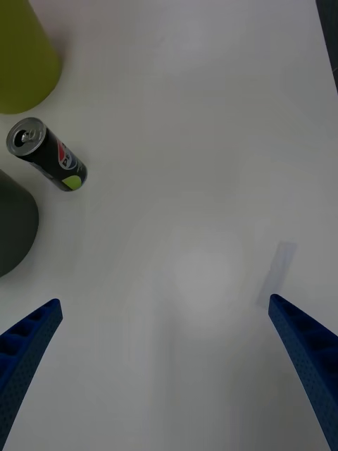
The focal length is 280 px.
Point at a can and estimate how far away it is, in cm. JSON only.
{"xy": [34, 141], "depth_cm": 32.2}
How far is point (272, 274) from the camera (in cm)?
31.9
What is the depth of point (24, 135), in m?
0.328
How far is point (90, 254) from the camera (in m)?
0.376
